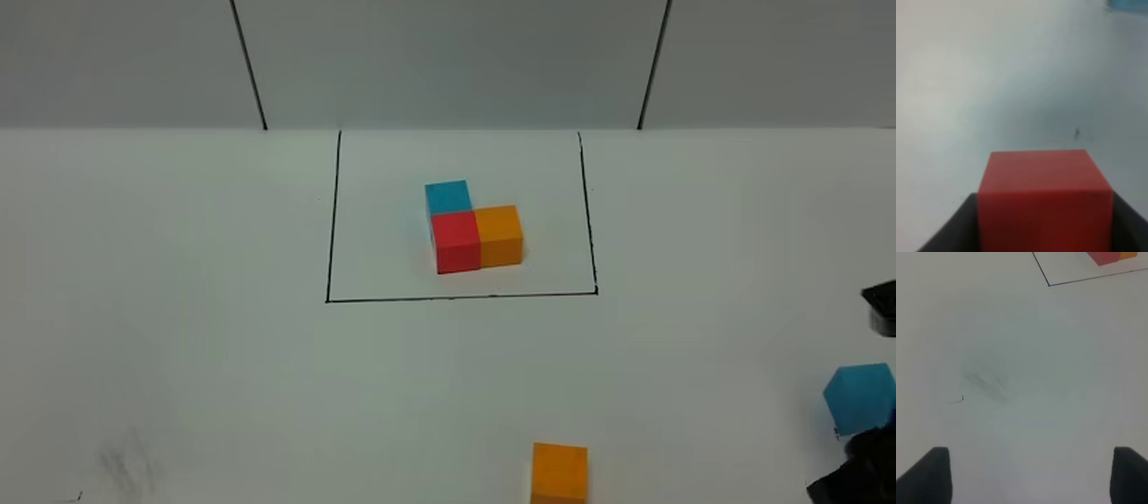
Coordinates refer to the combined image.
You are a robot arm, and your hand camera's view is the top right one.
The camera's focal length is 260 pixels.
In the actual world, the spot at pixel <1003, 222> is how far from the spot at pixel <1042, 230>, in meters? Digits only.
0.014
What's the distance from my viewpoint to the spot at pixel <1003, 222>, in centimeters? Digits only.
9.4
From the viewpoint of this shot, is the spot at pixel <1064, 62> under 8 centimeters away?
No.
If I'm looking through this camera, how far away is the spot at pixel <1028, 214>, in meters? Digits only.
0.096
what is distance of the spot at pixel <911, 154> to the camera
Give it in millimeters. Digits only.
218
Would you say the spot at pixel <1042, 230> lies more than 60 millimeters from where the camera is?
Yes.
